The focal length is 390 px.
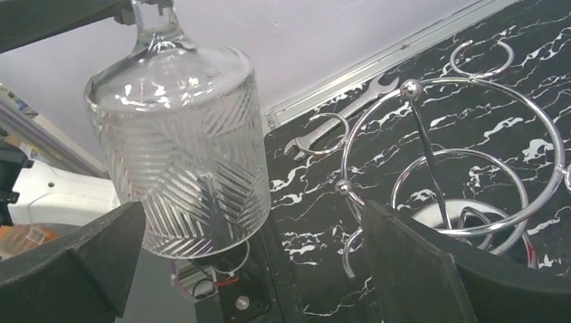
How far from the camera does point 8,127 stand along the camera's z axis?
0.614m

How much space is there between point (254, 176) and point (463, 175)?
449 mm

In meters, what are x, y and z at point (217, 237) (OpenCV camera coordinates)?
(-0.027, 0.030, 0.156)

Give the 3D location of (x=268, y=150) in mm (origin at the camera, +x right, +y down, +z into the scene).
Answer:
(-32, -19, 696)

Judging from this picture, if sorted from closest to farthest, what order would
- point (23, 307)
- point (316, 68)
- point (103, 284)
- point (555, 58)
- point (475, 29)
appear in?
point (23, 307)
point (103, 284)
point (555, 58)
point (475, 29)
point (316, 68)

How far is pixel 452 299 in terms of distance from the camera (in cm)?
8.5

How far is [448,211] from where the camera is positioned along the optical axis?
20.16 inches

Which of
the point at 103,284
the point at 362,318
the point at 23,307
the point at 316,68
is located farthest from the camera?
the point at 316,68

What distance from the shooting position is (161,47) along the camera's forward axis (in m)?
0.139

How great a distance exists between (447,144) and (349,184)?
146 mm

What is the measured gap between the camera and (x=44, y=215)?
427 mm

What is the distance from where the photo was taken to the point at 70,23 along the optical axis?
159mm

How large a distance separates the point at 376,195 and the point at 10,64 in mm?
610

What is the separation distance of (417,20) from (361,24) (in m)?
0.118

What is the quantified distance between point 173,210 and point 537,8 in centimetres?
71.3

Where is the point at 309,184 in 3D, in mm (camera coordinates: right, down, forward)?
(37, 35, 619)

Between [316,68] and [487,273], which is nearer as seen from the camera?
[487,273]

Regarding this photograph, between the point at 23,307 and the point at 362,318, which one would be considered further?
the point at 362,318

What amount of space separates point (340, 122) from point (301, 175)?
4.53 inches

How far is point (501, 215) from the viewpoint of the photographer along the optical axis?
0.486m

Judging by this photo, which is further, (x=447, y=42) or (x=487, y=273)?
(x=447, y=42)

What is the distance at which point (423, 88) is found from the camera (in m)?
0.644

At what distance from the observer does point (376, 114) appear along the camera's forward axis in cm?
64.6
